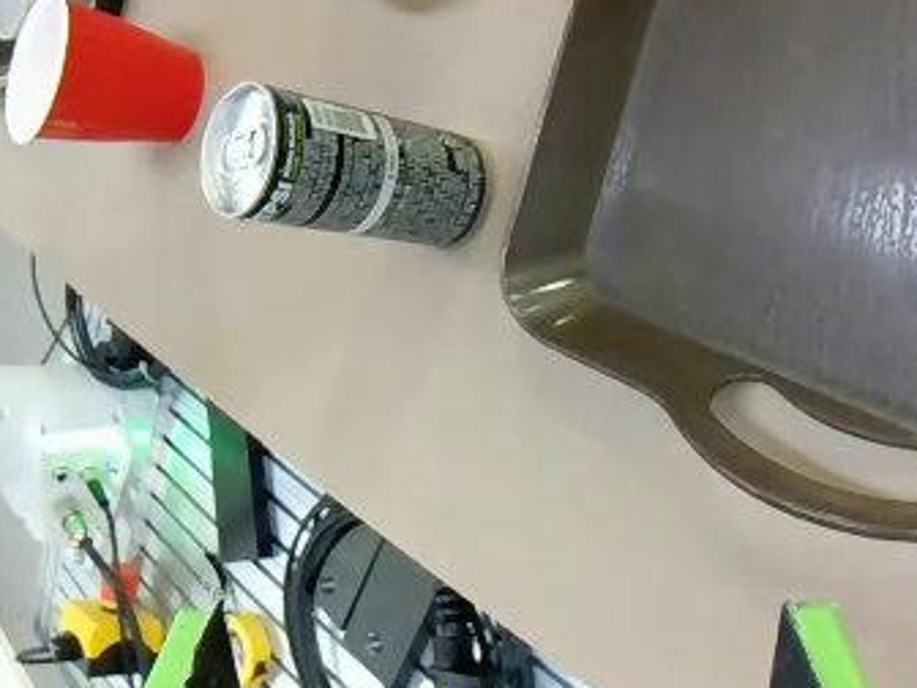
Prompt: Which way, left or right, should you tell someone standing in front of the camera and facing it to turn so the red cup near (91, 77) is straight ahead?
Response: right

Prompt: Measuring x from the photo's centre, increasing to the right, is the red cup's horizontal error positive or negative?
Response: negative

